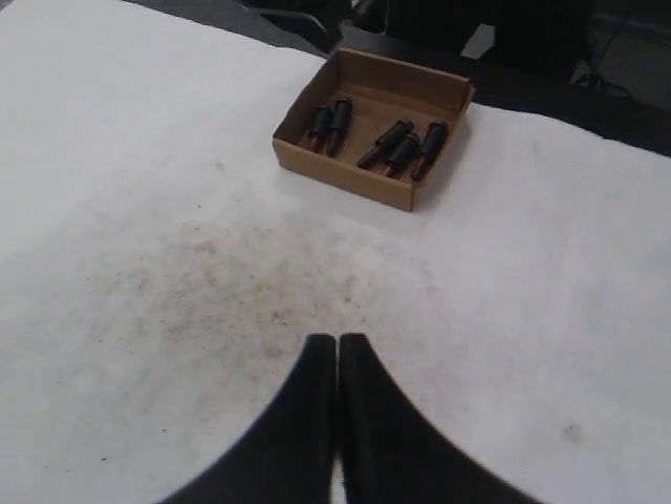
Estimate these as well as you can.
camera to the point at x=552, y=286 distance pls
Give it in mm. Number only.
=> 446
Is the point at x=189, y=281 nearer than 600 mm to the camera or not? Reply YES or NO.
=> YES
How much extra distance from the camera does the point at x=128, y=38 have compared with the point at x=64, y=206 (mm)? Number only.
=> 150
I want to know how far the point at x=120, y=179 is from the camera. Give it in mm. Number only.
=> 546
Based on this photo, what's the distance between the point at x=552, y=286 and the point at x=189, y=281 (mm)? Number only.
=> 321
how far apart the point at x=13, y=467 and the point at x=120, y=179
Give it in mm. Number only.
=> 280
How far from the point at x=472, y=160 is the point at x=64, y=206 (mm)? Number only.
=> 420
Could you estimate how far the point at x=13, y=467 is from the camera (mm)? Number only.
=> 392
